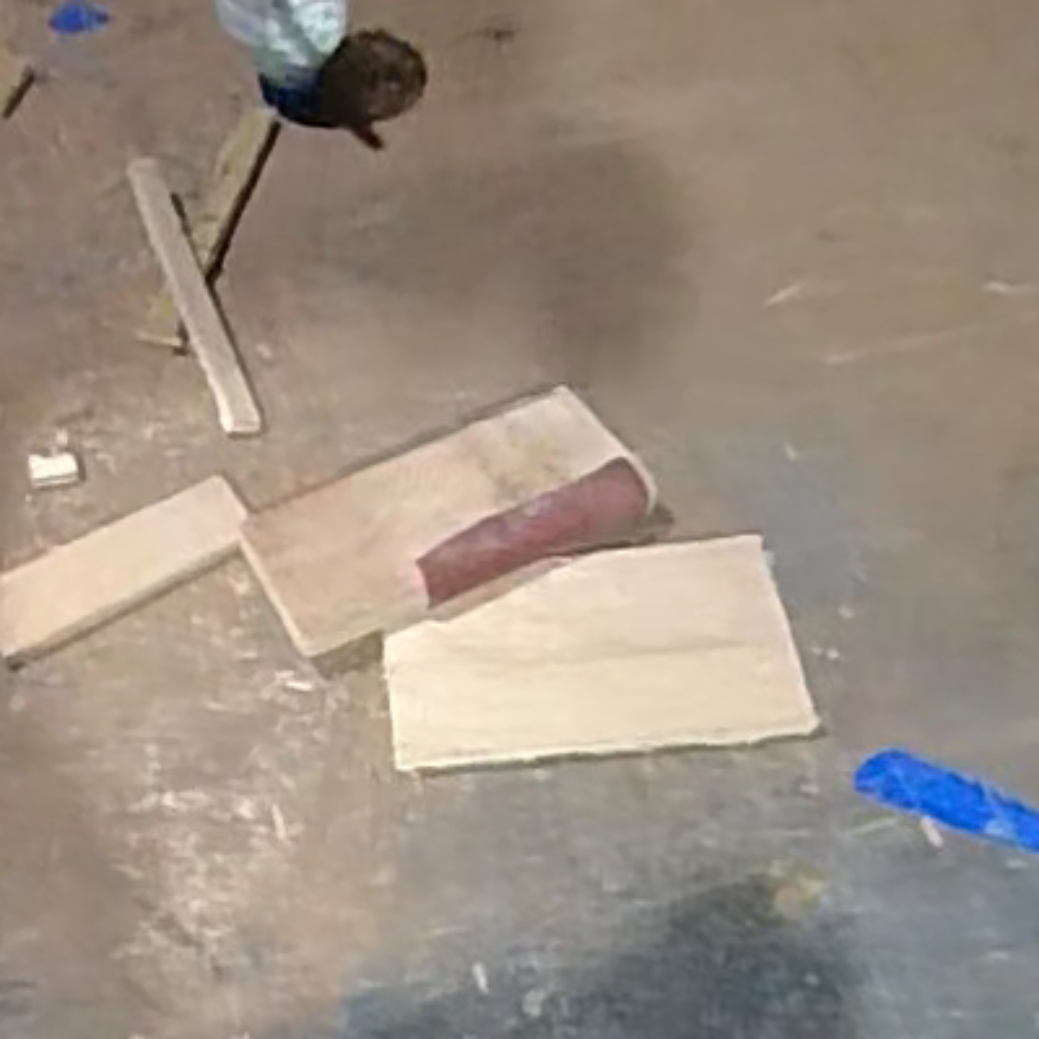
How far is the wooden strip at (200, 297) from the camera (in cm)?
73.4
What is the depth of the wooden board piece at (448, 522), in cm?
64.4
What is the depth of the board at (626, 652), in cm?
61.5
